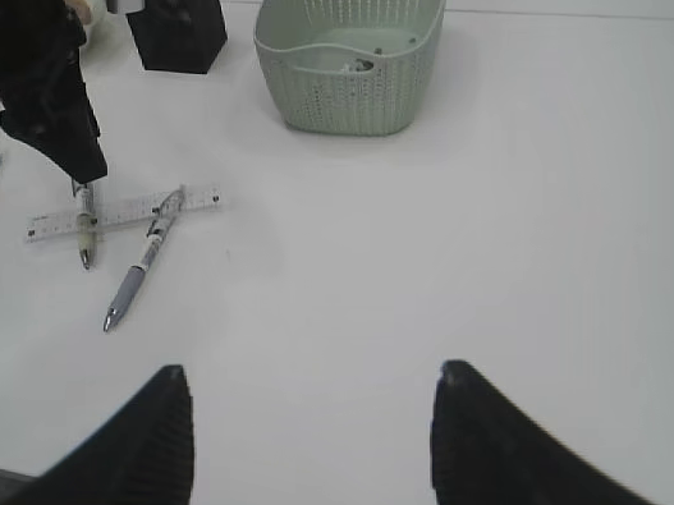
Of the pen holder at (178, 19) and the spot at pixel (666, 223), the one sitting further away is the pen holder at (178, 19).
The vector from the pen holder at (178, 19) to the basket at (351, 56) has a length of 0.200 m.
The vector from the spot at pixel (578, 182) to the spot at pixel (182, 322) has a length of 0.331 m.
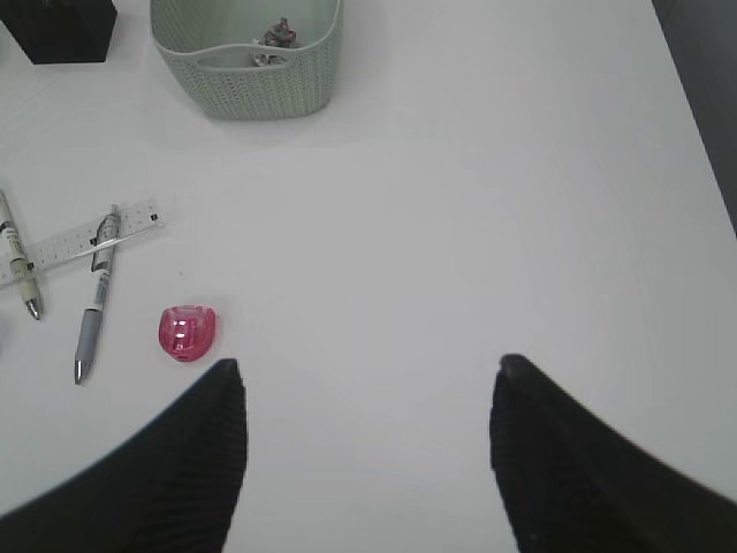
Of the ruler at (69, 243) and the spot at pixel (44, 46), the one sitting further away is the spot at pixel (44, 46).
The vector from the pen holder at (58, 30) to the spot at pixel (78, 129) has a length of 0.094 m.
The vector from the basket at (249, 85) to the spot at pixel (177, 353) has a length of 0.220 m.
